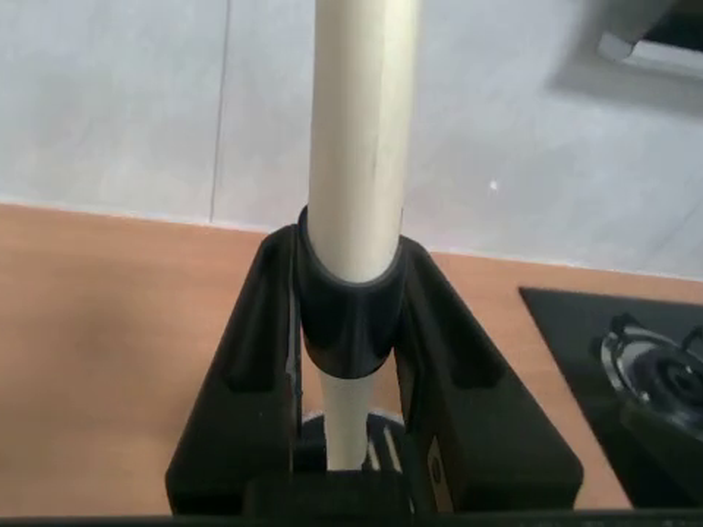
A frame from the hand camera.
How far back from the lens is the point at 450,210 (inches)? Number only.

32.3

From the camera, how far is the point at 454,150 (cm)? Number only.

73.6

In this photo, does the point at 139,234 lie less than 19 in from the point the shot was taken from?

no

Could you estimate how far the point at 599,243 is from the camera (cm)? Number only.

95.7

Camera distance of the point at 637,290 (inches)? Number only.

39.3

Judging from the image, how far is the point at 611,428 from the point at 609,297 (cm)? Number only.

31.5

